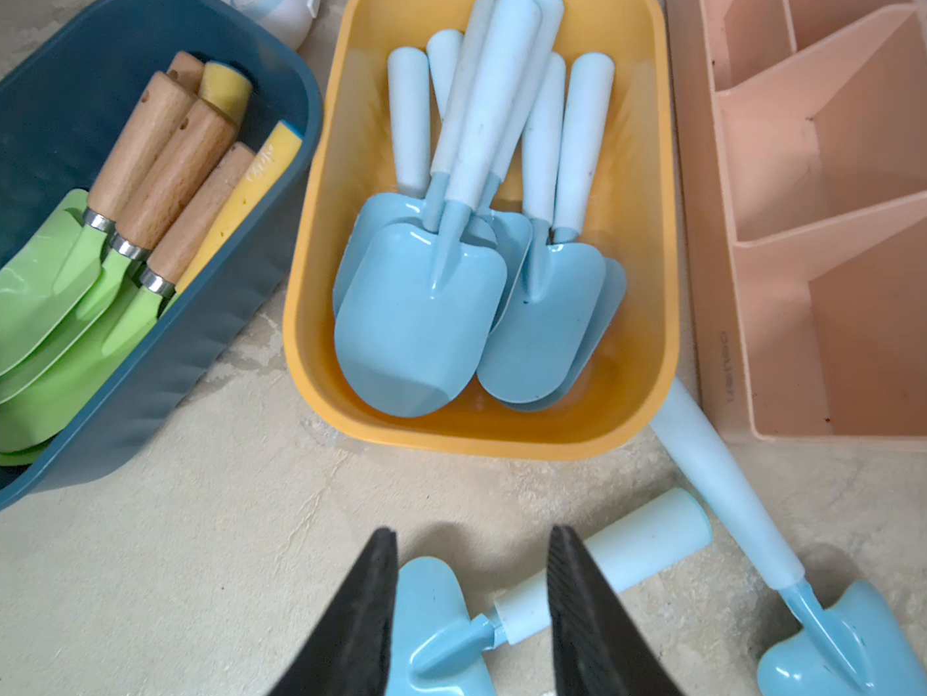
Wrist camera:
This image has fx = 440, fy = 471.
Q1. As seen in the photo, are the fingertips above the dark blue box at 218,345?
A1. No.

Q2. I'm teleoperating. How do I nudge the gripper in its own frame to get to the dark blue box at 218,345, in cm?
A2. 14.1 cm left, 3.6 cm down, 14.6 cm forward.

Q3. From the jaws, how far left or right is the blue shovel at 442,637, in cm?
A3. 1.4 cm left.

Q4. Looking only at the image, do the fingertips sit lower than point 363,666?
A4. No.

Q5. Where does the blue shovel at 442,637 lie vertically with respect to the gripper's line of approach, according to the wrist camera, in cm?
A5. 11.8 cm down.

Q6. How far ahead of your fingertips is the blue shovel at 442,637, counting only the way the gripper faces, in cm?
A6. About 5.2 cm.

